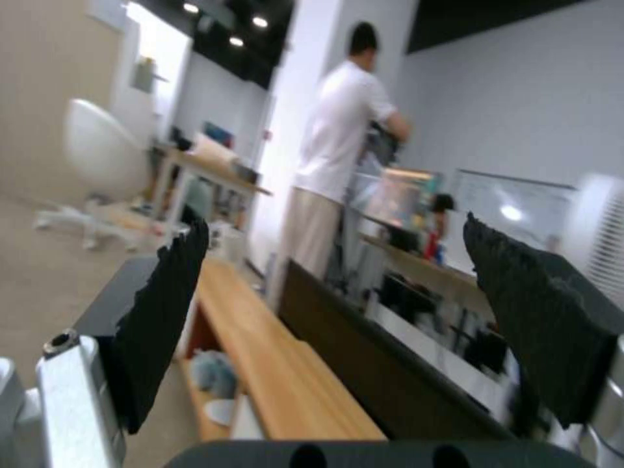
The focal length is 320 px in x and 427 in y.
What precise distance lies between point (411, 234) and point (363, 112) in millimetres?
717

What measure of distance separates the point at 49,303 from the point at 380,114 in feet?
6.00

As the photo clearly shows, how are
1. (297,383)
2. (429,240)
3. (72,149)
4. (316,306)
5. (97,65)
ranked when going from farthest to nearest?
(97,65) > (72,149) > (429,240) > (316,306) > (297,383)

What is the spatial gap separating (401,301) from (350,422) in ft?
6.21

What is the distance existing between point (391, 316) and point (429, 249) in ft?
2.06

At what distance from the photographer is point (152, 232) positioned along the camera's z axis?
132.97 inches

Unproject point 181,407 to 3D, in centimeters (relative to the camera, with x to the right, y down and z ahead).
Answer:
(-52.4, 51.8, 127.5)

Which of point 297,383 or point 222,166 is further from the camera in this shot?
point 222,166

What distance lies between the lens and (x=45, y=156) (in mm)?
2924

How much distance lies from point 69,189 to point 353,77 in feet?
9.53

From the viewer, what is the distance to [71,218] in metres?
2.72

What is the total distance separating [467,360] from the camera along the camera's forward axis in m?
1.95

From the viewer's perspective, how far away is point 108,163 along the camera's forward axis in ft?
8.13

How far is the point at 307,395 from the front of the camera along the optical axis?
31.37 inches

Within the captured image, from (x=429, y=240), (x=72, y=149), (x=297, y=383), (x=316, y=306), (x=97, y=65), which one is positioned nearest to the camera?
(x=297, y=383)

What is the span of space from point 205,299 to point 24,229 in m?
2.01

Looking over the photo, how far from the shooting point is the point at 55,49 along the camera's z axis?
2.86m

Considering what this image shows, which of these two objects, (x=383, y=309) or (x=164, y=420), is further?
(x=383, y=309)

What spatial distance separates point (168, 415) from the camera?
3.978ft

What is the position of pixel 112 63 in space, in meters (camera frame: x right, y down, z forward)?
(-1.965, -1.275, 3.125)

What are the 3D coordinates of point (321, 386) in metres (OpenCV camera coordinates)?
(0.027, 0.310, 0.870)

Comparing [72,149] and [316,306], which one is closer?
[316,306]

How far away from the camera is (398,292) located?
2.60 meters
